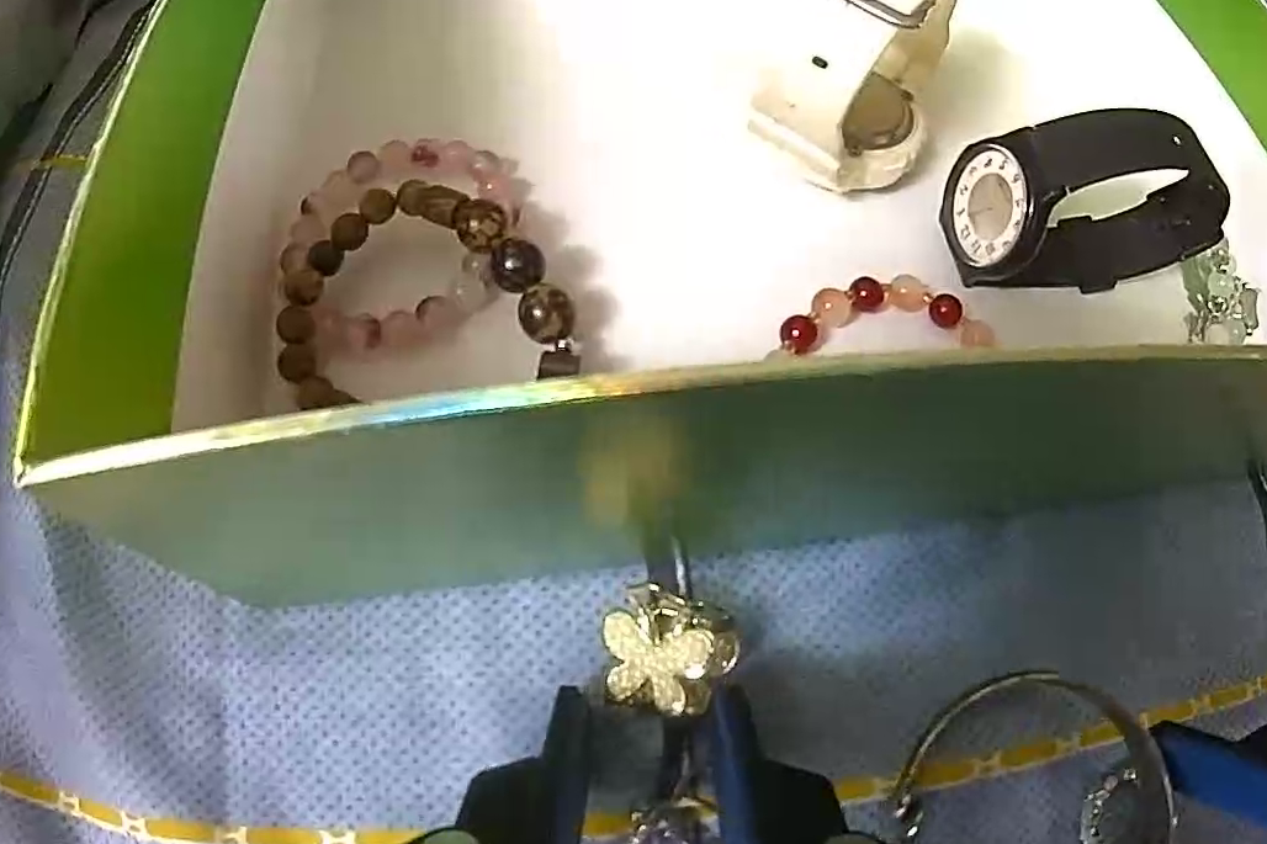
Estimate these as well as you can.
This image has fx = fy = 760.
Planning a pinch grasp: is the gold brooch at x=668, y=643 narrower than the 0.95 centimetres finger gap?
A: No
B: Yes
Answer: A
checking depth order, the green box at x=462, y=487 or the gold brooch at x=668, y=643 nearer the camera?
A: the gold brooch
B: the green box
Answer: B
